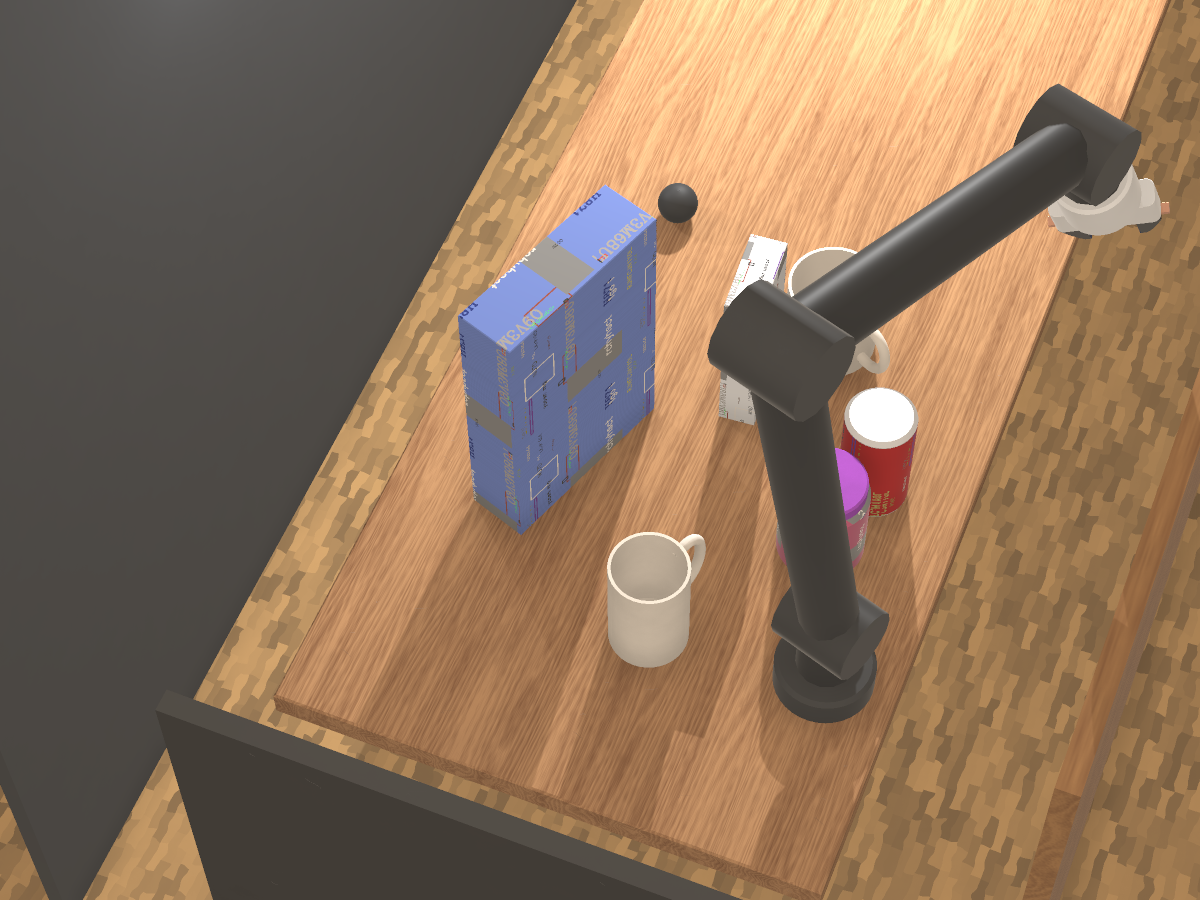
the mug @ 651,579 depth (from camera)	8.0 feet
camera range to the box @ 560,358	7.7 feet
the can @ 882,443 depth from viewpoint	7.9 feet
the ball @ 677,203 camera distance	8.8 feet
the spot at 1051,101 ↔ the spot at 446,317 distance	5.1 feet
